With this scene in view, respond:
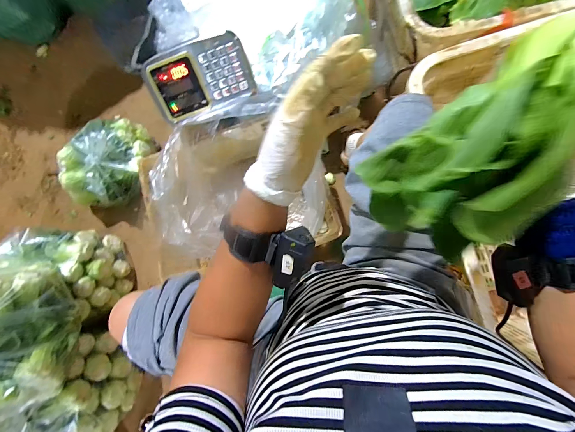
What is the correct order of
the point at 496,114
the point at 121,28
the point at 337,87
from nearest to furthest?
the point at 496,114 < the point at 337,87 < the point at 121,28

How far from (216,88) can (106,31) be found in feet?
2.556

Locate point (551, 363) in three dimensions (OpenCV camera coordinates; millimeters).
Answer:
(294, 165, 299)

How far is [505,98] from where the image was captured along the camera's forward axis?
0.632 ft

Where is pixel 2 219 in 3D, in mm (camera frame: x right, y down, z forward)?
(-1148, 13, 1079)

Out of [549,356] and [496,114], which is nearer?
[496,114]

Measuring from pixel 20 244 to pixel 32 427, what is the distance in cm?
48.6

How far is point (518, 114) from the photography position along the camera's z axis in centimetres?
18.6

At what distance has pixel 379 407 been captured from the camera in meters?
0.200

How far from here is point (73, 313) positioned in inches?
27.27

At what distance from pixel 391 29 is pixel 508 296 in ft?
2.198

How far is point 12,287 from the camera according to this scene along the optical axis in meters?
0.606

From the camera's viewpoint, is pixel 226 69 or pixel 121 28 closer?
pixel 226 69

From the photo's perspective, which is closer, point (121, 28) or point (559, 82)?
point (559, 82)

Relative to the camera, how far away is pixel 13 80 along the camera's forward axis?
111.4 centimetres

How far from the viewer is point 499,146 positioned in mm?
191

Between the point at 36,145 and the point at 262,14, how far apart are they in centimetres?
101.1

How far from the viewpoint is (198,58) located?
0.594 meters

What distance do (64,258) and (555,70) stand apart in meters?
1.074

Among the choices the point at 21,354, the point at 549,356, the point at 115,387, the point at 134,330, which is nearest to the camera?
the point at 549,356

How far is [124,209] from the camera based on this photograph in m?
0.951

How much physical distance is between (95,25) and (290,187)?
125.1 centimetres

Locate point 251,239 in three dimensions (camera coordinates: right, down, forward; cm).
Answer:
(-3.7, 2.4, 27.9)
